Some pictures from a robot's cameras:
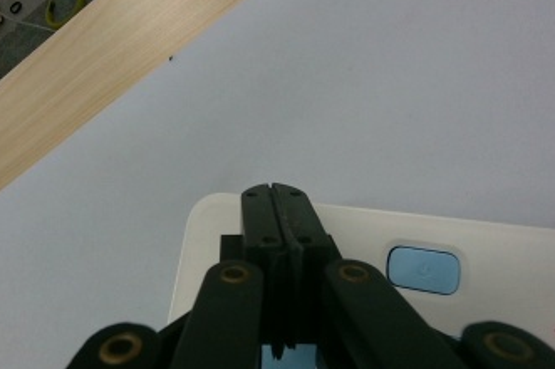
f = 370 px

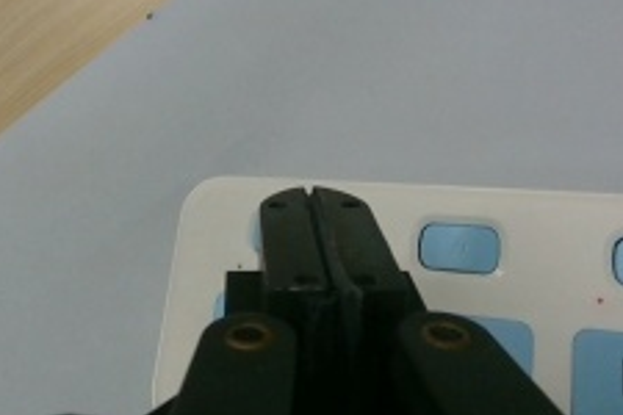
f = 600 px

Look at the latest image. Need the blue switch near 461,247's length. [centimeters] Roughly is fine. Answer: 2 cm.
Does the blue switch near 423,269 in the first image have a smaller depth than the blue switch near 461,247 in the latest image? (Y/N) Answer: Y.
